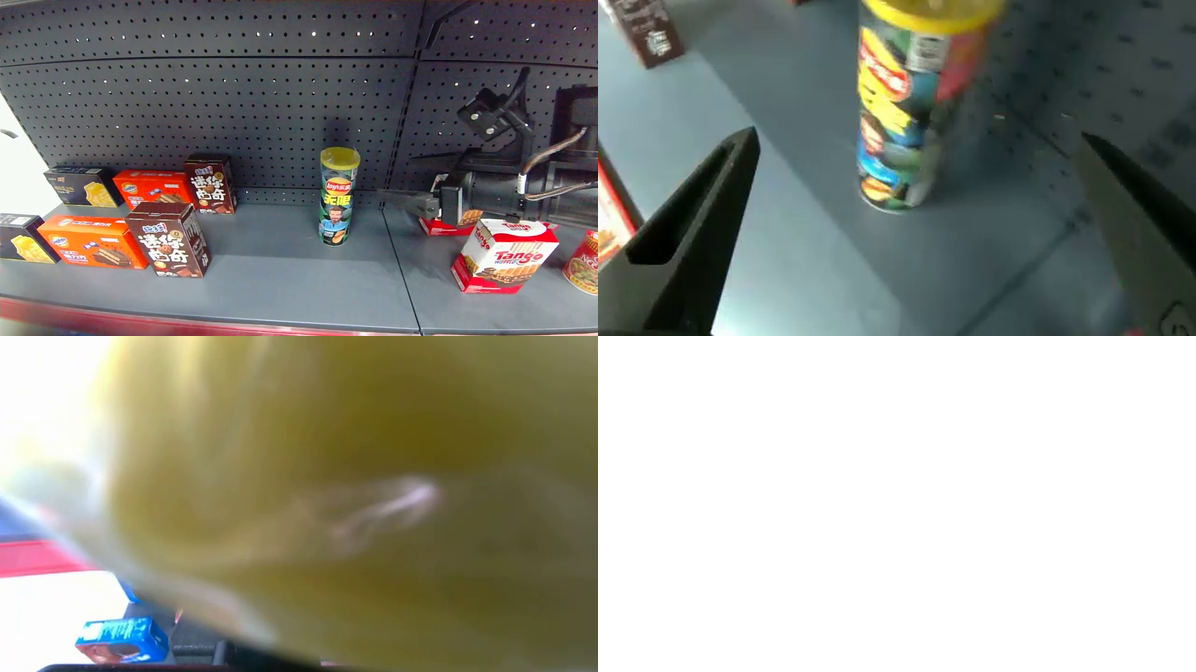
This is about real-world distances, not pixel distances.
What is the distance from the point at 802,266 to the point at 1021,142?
0.741ft

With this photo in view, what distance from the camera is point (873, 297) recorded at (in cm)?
33.0

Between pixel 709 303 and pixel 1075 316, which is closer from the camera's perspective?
pixel 709 303

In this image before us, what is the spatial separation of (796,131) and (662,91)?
0.151 metres

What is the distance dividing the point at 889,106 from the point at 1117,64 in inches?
6.26

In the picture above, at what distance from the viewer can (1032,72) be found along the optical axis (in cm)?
33.5

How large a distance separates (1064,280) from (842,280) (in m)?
0.189

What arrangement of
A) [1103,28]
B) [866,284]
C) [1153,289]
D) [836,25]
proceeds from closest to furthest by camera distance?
[1153,289], [1103,28], [866,284], [836,25]

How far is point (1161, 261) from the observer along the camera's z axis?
0.083 metres

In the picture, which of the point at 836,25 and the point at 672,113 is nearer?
the point at 672,113

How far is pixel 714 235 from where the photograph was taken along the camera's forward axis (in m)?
0.090

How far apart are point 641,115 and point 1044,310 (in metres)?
0.416

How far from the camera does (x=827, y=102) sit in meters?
0.433

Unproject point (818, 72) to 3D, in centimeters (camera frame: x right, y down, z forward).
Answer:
(-8.8, -10.7, 45.5)

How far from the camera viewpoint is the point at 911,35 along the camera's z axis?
0.201 metres

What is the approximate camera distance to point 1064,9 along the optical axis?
0.283 m

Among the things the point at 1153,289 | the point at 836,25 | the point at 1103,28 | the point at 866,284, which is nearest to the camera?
the point at 1153,289

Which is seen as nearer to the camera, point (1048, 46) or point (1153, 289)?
point (1153, 289)

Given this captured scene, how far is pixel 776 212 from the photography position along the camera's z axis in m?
0.360

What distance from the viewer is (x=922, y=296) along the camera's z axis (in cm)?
33.5

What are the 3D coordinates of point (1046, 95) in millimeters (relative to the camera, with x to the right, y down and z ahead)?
(123, -60, 337)

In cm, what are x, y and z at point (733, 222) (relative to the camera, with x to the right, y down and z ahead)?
(-4.0, 1.3, 10.1)

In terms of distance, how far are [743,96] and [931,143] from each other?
242 millimetres
